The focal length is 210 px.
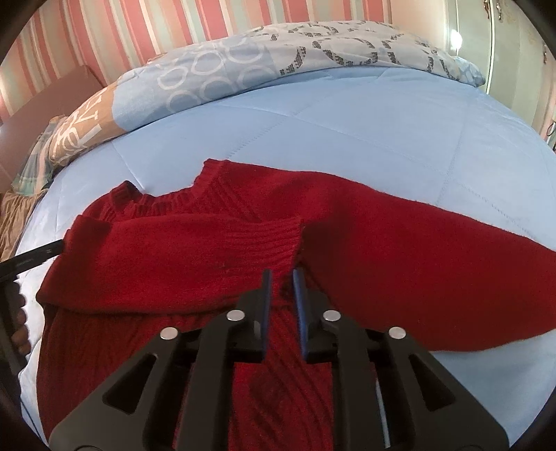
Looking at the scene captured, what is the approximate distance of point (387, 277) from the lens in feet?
0.44

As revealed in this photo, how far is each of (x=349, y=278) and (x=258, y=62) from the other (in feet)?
1.65

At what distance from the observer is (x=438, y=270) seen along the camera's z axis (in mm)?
127

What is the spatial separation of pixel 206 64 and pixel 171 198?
0.41m

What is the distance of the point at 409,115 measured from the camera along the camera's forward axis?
0.28 m

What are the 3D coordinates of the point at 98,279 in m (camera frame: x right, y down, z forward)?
(-0.183, 0.059, 0.157)

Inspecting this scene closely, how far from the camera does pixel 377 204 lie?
0.17 m

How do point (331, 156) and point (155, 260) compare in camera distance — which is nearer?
point (155, 260)

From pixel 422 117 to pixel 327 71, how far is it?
0.27m

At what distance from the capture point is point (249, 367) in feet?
0.37

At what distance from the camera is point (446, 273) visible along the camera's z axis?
0.12m

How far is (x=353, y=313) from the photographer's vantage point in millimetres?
126

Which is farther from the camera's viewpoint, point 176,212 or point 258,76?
point 258,76

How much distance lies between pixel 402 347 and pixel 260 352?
0.05m

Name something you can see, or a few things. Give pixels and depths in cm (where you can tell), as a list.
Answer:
- striped wall [157, 30]
- ribbed cuff [275, 235]: 16.3 cm

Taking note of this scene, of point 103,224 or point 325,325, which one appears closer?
point 325,325

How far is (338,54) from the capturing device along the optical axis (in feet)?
1.26

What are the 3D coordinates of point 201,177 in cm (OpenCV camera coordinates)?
(-8.9, -5.2, 23.5)
